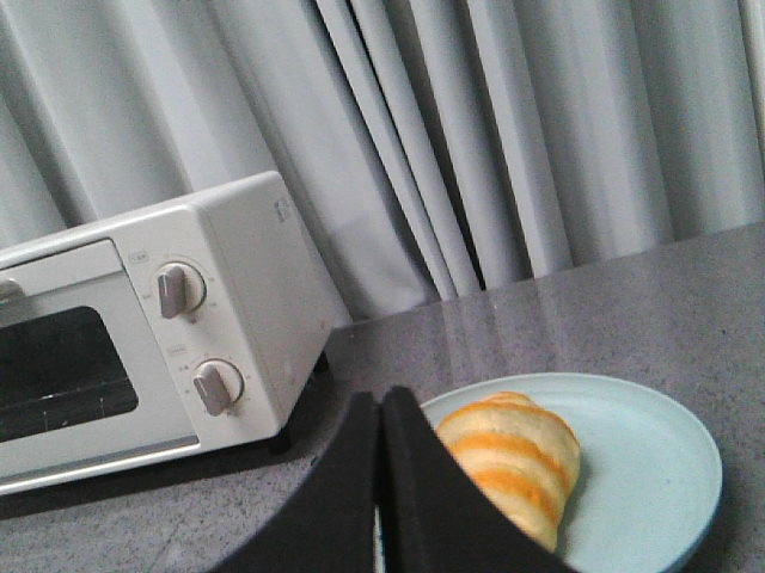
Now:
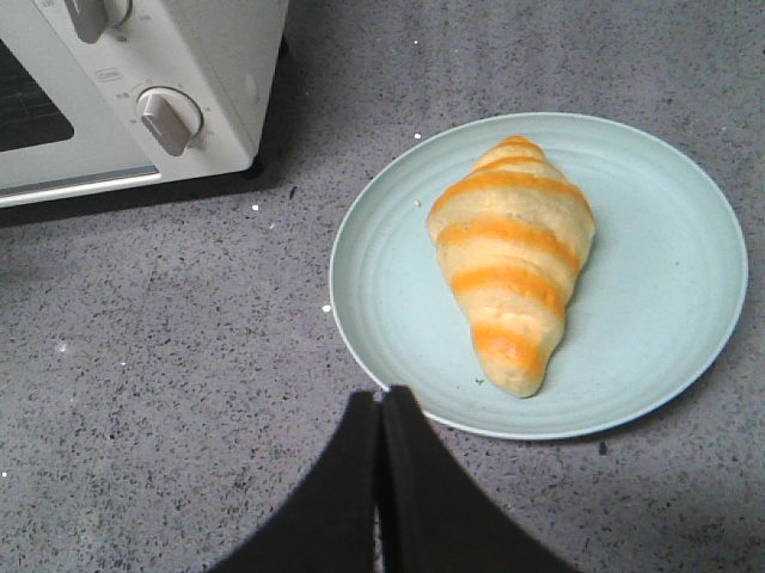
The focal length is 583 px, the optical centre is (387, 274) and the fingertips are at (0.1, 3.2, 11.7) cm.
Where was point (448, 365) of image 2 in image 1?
out of view
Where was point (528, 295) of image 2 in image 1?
[513, 493]
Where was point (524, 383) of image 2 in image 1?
out of view
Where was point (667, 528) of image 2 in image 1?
out of view
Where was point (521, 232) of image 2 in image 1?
[503, 441]
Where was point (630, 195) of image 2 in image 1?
[617, 433]
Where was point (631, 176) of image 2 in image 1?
[616, 418]
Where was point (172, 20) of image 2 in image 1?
[232, 305]
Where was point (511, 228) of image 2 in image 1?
[493, 438]
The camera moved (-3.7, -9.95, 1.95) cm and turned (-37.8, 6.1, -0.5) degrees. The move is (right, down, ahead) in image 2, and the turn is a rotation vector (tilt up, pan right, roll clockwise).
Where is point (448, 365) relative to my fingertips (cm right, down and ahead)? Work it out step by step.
Match in image 1: out of view, so can't triangulate
Depth by eye ≈ 29.4 cm
Right of the camera = (x - centre x) · depth / focal length = (448 - 387) · 29.4 / 583 = 3.1 cm
Down from the camera = (y - centre y) · depth / focal length = (365 - 274) · 29.4 / 583 = 4.6 cm
From the fingertips = (right, down, depth) - fingertips = (3.1, 4.6, 29.4) - (0.1, 3.2, 11.7) = (3.0, 1.4, 17.7) cm
If I closed now, would that point be between the fingertips? no
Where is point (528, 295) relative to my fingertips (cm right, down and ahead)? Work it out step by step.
Match in image 1: (513, 493)
Lens distortion: small
With the camera's turn undone = (513, 493) rotated by (37.8, -6.1, 0.5) degrees = (445, 94)
Shift in y = 94 - 295 = -201 px
Pixels from centre = 94 - 274 = -180 px
Depth = (focal length · move down - pixels from centre · move ahead) / shift = (583 · (-9.95) - (-180) · 1.95) / (-201) = (-5800.85 - (-351)) / (-201) = -5449.85 / (-201) = 27.1 cm
Right of the camera = (x - centre x) · depth / focal length = (528 - 387) · 27.1 / 583 = 6.6 cm
Down from the camera = (y - centre y) · depth / focal length = (295 - 274) · 27.1 / 583 = 1.0 cm
From the fingertips = (right, down, depth) - fingertips = (6.6, 1.0, 27.1) - (0.1, 3.2, 11.7) = (6.5, -2.2, 15.4) cm
If I closed now, would that point be between the fingertips? no
